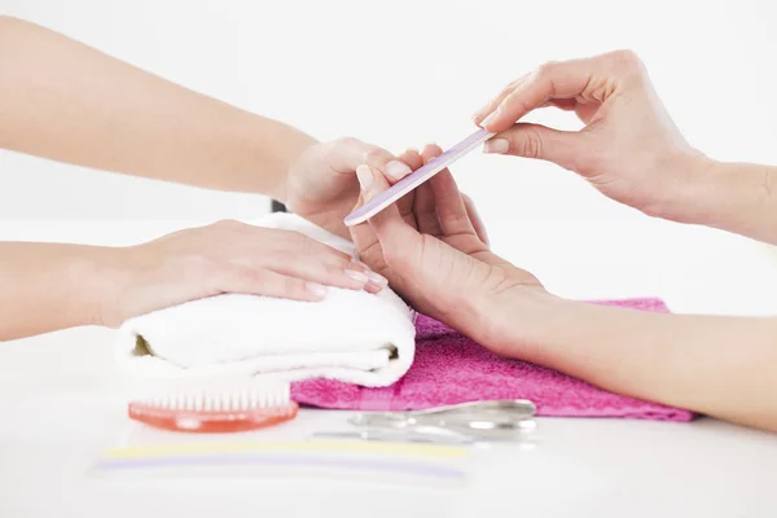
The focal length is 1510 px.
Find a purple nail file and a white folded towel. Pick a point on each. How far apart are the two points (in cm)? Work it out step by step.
Purple nail file: pixel (416, 178), depth ≈ 98.5 cm
White folded towel: pixel (277, 333), depth ≈ 91.6 cm
Gap across the image ≈ 13.0 cm
Depth gap = 98.5 - 91.6 = 6.9 cm
Total distance = √(gap across the image² + depth gap²) = √(13.0² + 6.9²) = 14.7 cm
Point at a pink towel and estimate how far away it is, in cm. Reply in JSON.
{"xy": [483, 381], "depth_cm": 91.1}
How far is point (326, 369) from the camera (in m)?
0.92
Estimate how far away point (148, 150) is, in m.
1.17
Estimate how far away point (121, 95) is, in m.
1.13
